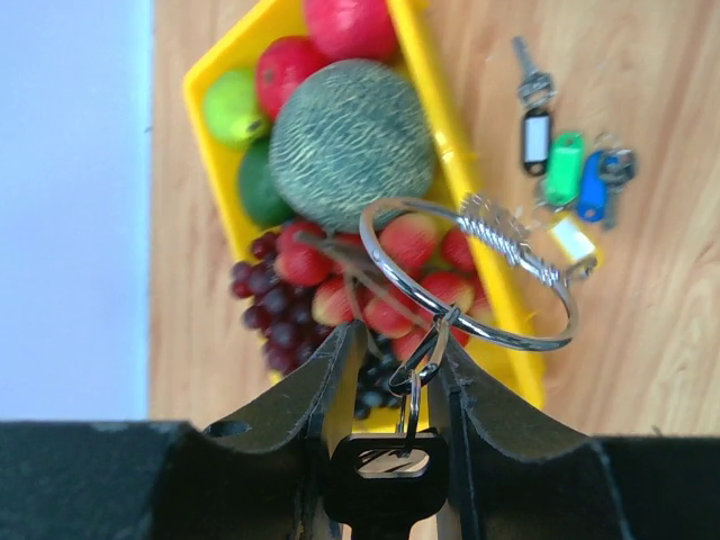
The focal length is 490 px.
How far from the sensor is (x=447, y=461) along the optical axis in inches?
3.50

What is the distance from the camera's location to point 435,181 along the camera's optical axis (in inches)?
14.84

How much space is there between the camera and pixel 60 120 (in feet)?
1.909

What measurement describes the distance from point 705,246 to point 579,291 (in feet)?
0.271

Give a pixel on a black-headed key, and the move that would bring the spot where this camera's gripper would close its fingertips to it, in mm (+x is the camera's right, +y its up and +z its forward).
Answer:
(384, 478), offset (-6, -20, -60)

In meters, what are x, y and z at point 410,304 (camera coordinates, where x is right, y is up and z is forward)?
(0.037, -0.025, 0.348)

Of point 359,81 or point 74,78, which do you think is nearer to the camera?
point 359,81

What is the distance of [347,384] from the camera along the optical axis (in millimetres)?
105

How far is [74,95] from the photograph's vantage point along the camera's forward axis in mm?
587

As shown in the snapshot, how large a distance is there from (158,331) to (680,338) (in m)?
0.623

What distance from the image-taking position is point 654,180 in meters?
0.298

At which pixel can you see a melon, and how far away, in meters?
[350,141], 0.303 meters

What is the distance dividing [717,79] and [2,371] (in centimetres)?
75.5

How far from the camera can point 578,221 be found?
1.079 feet

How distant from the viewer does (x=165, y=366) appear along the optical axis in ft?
2.262

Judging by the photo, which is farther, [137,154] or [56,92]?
[137,154]

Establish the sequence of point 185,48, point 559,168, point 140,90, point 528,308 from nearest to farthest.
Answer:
point 559,168 < point 528,308 < point 185,48 < point 140,90

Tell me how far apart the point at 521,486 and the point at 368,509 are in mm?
51

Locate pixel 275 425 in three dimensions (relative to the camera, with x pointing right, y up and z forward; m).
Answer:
(-0.012, -0.023, 0.073)

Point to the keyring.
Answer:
(473, 327)
